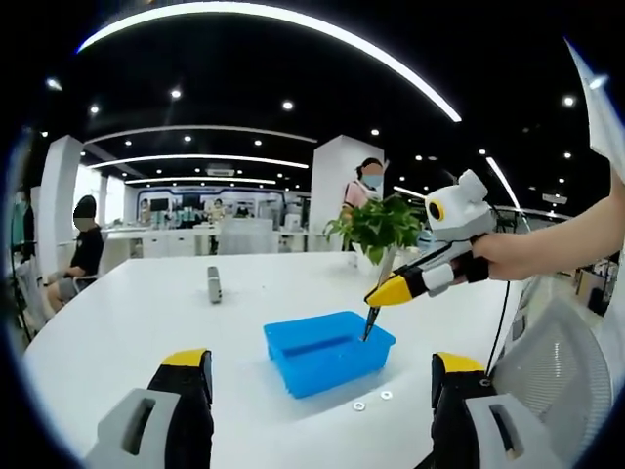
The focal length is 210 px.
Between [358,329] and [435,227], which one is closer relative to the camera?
[435,227]

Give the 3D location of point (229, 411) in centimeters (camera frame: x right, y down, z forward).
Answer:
(-10.8, 18.4, 17.0)

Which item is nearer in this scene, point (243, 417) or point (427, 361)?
point (243, 417)

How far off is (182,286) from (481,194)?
2.396 feet

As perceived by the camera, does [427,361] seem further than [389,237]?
No

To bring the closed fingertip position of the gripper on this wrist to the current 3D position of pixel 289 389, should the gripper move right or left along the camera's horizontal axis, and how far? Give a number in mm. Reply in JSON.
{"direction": "left", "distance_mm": 45}

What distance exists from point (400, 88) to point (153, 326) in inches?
112.02

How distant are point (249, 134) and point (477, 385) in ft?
14.229

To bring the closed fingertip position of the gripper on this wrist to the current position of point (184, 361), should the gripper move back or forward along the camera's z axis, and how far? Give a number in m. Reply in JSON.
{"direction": "back", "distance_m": 0.041}

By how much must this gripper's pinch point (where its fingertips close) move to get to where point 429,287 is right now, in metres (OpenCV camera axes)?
(0.107, -0.023, 0.077)

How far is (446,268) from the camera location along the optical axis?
7.19 inches

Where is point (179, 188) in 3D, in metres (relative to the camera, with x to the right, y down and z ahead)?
(-3.758, -1.722, 4.231)

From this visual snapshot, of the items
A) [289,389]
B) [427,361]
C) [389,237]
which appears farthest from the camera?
[389,237]

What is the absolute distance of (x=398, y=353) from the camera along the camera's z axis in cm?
31.8

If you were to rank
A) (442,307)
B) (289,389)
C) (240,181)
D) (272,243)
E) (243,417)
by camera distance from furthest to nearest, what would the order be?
(240,181), (272,243), (442,307), (289,389), (243,417)

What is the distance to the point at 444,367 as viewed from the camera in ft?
0.267

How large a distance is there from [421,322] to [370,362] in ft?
0.775

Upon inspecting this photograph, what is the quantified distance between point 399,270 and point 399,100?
2790 millimetres

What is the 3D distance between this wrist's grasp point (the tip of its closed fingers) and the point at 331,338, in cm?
25.1

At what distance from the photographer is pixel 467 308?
499 millimetres

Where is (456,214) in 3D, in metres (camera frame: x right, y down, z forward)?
(0.147, -0.044, 0.190)

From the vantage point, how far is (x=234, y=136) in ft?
11.017

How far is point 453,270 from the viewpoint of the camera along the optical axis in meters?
0.186

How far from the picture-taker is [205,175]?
443.8 cm

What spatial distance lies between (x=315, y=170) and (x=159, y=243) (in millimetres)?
2962

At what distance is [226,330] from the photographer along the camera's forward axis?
13.70 inches

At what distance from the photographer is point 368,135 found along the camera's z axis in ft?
10.152
